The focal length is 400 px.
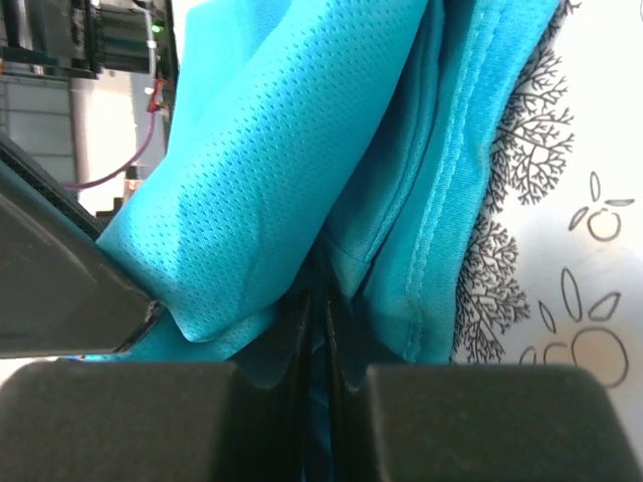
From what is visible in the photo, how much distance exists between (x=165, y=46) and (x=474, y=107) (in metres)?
0.416

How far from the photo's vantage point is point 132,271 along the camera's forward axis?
0.264 ft

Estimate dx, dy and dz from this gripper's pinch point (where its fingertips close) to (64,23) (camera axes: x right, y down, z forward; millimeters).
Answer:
(-232, -221, 206)

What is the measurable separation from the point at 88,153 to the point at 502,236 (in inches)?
98.58

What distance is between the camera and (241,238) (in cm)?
8.9

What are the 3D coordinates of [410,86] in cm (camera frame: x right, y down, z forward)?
(2.1, -3.8, 9.3)

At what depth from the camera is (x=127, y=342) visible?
0.076m

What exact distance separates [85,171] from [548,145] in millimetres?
2482

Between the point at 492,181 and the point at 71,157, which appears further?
the point at 71,157

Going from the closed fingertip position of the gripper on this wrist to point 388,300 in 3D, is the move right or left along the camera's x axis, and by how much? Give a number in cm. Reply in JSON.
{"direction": "right", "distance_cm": 1.9}

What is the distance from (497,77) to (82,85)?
264.7 centimetres

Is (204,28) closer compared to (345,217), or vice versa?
(345,217)

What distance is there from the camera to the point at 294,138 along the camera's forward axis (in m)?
0.084

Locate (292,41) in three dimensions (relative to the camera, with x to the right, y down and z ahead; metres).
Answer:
(-0.006, -0.041, 0.078)

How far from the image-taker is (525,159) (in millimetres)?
82

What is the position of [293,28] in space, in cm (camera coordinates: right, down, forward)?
(-0.6, -4.3, 7.9)

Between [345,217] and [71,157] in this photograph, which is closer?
[345,217]

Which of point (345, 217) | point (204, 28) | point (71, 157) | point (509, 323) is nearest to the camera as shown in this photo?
point (509, 323)

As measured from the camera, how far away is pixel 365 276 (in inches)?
4.61

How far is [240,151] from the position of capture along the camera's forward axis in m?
0.081

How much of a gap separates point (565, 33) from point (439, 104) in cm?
2.6

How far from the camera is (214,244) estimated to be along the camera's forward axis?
0.084 meters

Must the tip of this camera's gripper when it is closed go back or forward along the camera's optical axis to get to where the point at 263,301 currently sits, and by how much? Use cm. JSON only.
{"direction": "back", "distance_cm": 4.4}

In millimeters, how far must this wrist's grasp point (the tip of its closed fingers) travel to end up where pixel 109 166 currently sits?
2414

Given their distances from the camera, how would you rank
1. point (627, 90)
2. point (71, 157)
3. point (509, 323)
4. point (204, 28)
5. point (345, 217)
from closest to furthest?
point (627, 90) < point (509, 323) < point (345, 217) < point (204, 28) < point (71, 157)

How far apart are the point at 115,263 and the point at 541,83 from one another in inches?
3.67

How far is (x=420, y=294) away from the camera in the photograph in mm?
99
